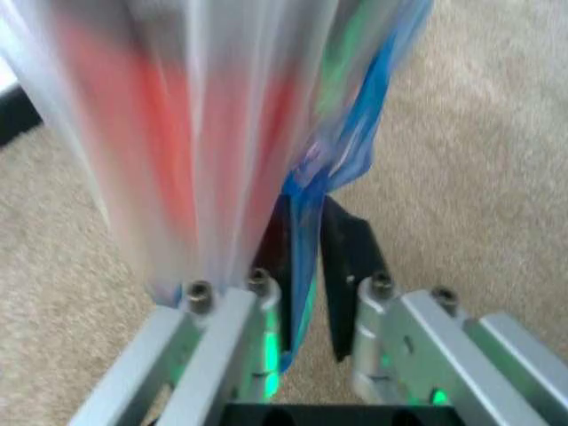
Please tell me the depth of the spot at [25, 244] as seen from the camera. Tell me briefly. I'd say 14 in.
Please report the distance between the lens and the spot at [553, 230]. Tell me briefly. About 14 in from the camera.
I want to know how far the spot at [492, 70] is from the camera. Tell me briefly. Around 19 in.
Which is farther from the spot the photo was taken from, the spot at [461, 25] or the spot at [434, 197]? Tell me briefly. The spot at [461, 25].
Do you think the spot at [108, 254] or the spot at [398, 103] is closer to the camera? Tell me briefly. the spot at [108, 254]
